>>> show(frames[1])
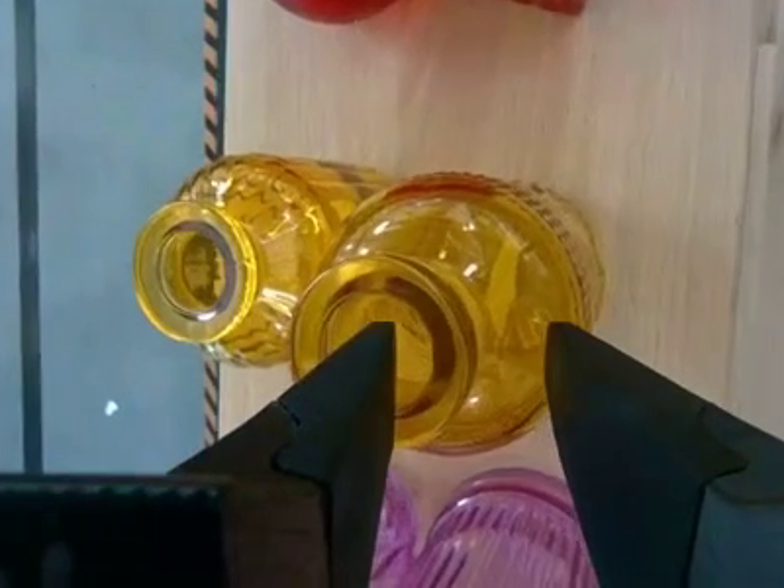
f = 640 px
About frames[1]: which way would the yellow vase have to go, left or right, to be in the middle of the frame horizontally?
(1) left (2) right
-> 2
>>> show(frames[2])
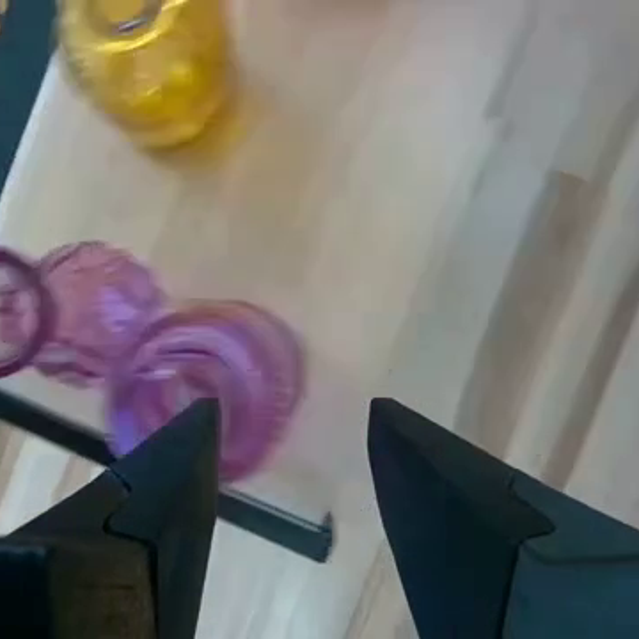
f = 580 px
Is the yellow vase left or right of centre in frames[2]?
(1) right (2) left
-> 2
